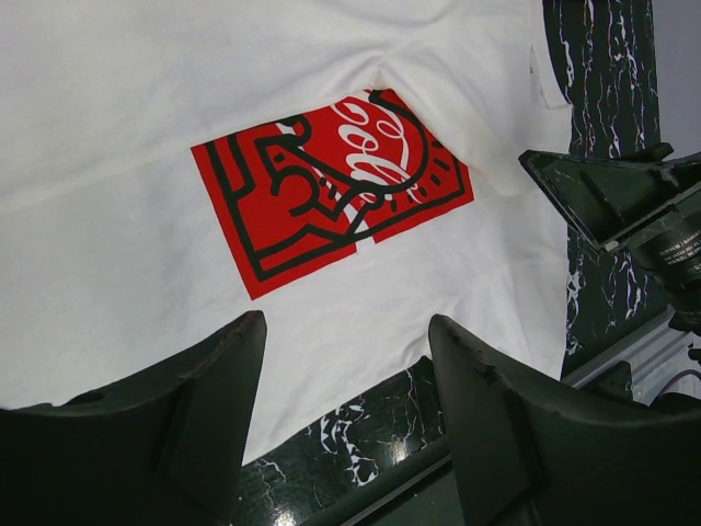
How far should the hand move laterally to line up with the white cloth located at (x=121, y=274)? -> 154 mm left
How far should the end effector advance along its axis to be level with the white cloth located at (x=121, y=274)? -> 98 mm
